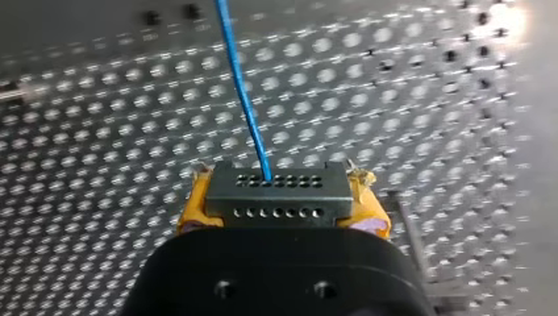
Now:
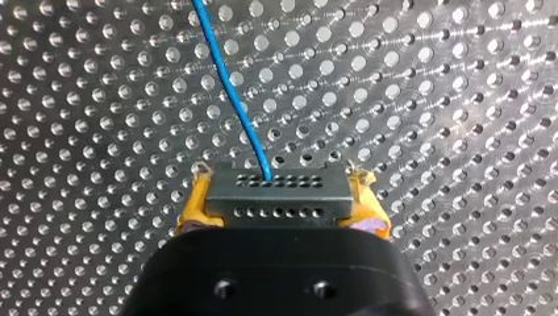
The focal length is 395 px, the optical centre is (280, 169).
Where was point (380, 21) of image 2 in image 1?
[170, 218]
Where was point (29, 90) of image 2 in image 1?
out of view
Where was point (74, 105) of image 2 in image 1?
out of view
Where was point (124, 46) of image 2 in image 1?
out of view
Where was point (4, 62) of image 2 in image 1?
out of view
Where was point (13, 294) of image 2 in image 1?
out of view
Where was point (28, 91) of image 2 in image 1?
out of view
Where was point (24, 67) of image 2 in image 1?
out of view
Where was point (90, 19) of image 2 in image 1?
out of view
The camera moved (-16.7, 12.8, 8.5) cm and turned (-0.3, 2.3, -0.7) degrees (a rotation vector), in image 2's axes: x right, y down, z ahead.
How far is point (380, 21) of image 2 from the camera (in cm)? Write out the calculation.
Same point in image 1: (170, 218)
Lens distortion: small
Corrected for the turn = (170, 218) rotated by (0.3, -2.3, 0.7) degrees = (152, 215)
Disparity in x = 152 - 380 = -228 px
Pixels from centre = 152 - 280 = -128 px
Depth = (focal length * move right - pixels from centre * move ahead) / disparity = (395 * (-16.7) - (-128) * 8.5) / (-228) = (-6596.5 - (-1088)) / (-228) = -5508.5 / (-228) = 24.2 cm
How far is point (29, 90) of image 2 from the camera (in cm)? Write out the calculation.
Same point in image 1: out of view, so can't triangulate
Estimated depth ~ 28.4 cm
